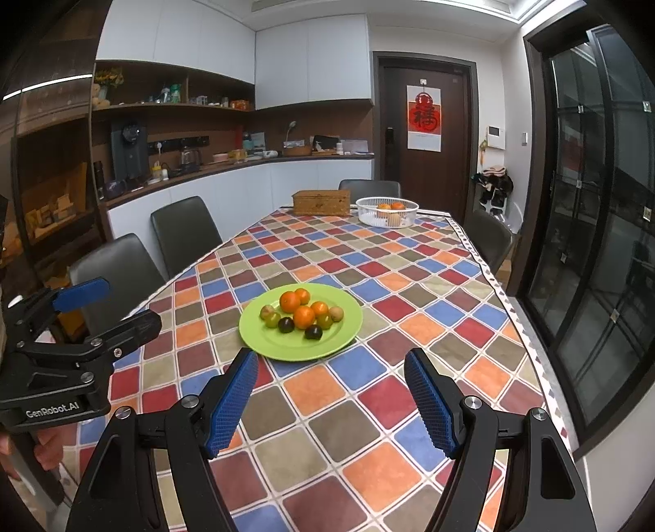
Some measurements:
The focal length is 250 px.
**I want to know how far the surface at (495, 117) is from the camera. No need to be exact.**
~158 centimeters

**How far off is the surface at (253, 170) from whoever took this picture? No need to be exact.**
~180 centimeters

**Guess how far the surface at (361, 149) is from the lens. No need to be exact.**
~203 centimeters

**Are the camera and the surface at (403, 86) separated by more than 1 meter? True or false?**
true

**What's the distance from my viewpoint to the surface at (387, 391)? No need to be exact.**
~32 centimeters

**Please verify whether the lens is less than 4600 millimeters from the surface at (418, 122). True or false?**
true

